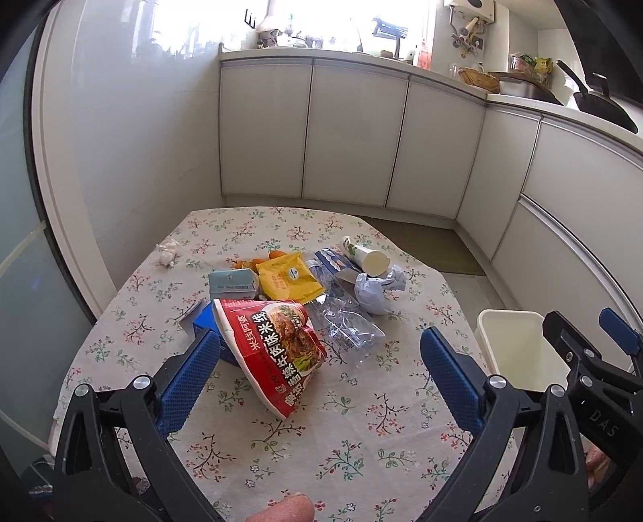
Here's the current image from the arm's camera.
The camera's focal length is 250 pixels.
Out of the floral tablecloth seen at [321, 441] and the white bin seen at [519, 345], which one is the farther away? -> the white bin
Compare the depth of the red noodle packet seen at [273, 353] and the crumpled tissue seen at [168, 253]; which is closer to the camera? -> the red noodle packet
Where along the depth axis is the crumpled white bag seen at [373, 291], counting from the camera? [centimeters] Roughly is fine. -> 32 centimeters
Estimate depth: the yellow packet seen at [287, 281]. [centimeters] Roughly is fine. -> 35 centimeters
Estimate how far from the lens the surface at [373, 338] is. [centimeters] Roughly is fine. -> 28 centimeters
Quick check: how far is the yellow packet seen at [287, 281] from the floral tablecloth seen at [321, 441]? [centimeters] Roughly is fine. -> 22 centimeters
